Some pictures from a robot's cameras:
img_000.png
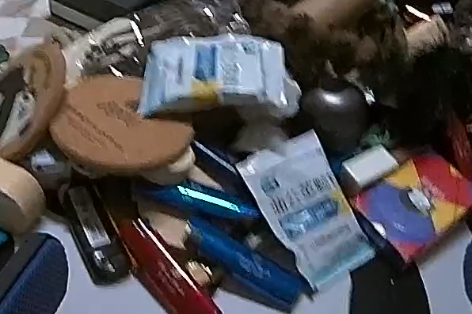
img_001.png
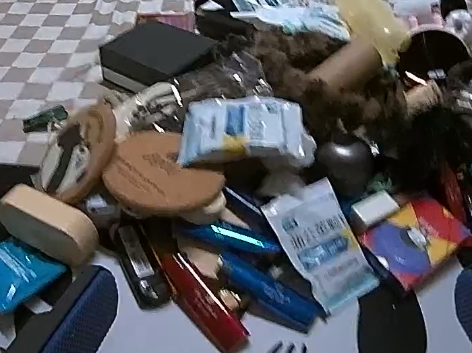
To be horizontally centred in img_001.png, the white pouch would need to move left.
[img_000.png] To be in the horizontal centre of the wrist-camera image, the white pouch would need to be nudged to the left.
